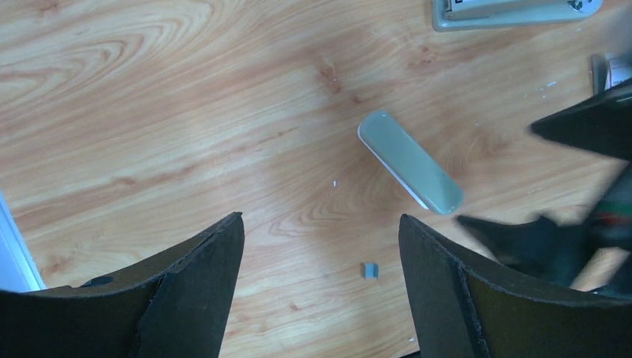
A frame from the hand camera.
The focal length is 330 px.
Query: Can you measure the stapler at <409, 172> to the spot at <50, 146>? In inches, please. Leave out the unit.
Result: 12.7
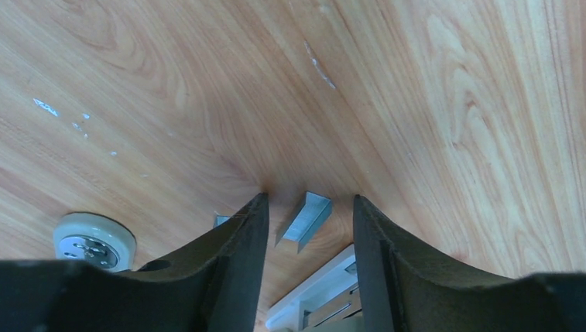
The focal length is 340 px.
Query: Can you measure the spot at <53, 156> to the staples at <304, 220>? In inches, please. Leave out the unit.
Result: 4.3
